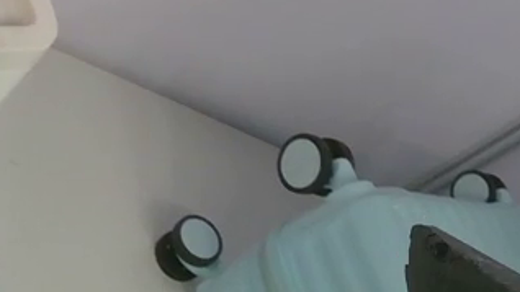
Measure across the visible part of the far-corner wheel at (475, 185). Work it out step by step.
Actual size: about 6.4 cm
Edge pixels: (454, 183), (506, 190)
Apparent size = sqrt((506 - 454)^2 + (190 - 183)^2) = 52 px
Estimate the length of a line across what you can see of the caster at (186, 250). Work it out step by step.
Actual size: about 7.1 cm
Edge pixels: (164, 271), (215, 225)
Apparent size = sqrt((215 - 164)^2 + (271 - 225)^2) = 69 px
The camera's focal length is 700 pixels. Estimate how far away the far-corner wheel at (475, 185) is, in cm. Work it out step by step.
Depth = focal length * actual size / apparent size = 700 * 6.4 / 52 = 86.2 cm
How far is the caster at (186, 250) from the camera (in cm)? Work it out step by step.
Depth = focal length * actual size / apparent size = 700 * 7.1 / 69 = 72.0 cm
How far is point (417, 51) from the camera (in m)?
0.879
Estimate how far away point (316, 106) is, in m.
0.948
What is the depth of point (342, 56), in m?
0.870
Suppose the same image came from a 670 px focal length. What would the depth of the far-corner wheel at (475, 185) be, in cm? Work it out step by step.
Depth = focal length * actual size / apparent size = 670 * 6.4 / 52 = 82.5 cm
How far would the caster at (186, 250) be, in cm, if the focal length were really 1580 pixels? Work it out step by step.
Depth = focal length * actual size / apparent size = 1580 * 7.1 / 69 = 162.6 cm
